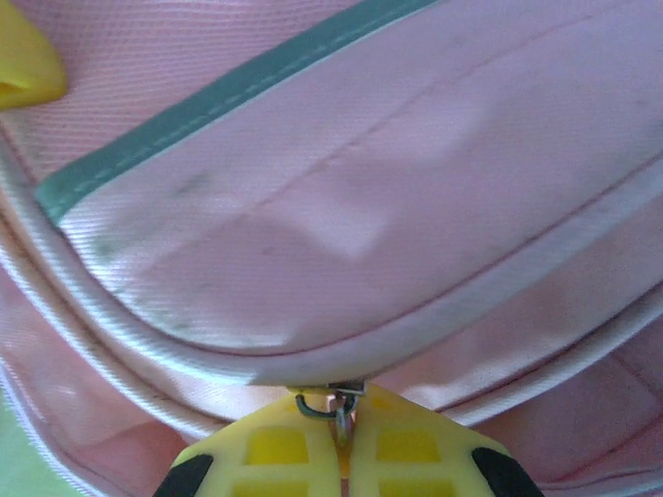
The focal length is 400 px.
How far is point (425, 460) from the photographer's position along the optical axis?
0.063m

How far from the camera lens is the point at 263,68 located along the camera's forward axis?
0.089 meters

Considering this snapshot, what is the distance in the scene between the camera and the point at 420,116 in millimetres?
85

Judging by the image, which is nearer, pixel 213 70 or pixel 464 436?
pixel 464 436

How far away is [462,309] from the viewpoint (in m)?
0.075

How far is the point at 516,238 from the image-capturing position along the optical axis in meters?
0.080

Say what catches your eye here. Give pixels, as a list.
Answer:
- grey-green trim band (207,104)

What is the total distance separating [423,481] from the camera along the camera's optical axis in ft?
0.191

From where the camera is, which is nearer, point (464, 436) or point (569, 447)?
point (464, 436)

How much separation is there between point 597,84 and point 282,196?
7.3cm

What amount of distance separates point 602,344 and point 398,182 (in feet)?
0.243

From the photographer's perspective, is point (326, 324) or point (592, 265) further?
point (592, 265)

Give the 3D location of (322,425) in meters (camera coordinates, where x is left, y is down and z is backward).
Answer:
(0.002, 0.032, -0.073)

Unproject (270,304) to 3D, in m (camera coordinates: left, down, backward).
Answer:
(0.012, 0.011, -0.076)

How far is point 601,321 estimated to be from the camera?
0.108 metres

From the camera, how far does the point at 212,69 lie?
91mm

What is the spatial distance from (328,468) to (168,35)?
0.096 meters

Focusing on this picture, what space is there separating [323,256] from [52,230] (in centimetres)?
5.7
